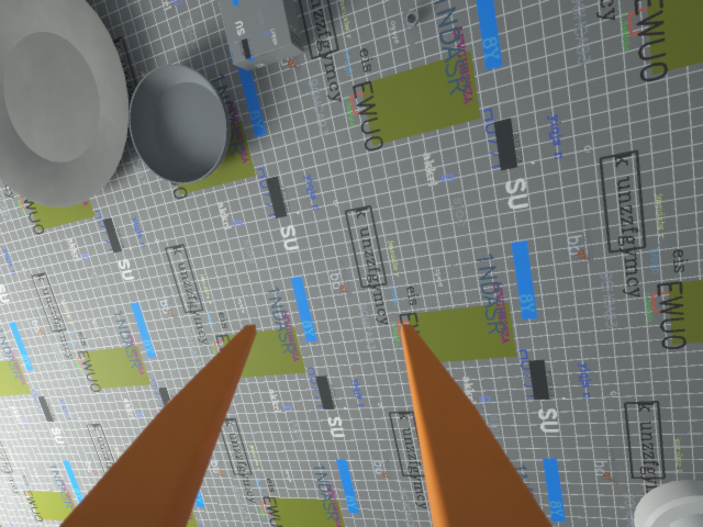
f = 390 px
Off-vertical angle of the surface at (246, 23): 90 degrees
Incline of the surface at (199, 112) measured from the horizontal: 0 degrees
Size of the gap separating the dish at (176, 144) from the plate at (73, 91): 1 centimeter
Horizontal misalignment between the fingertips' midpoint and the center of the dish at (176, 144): 23 centimeters
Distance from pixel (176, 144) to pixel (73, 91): 13 centimeters
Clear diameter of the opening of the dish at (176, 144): 10 centimeters
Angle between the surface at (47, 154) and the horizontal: 1 degree
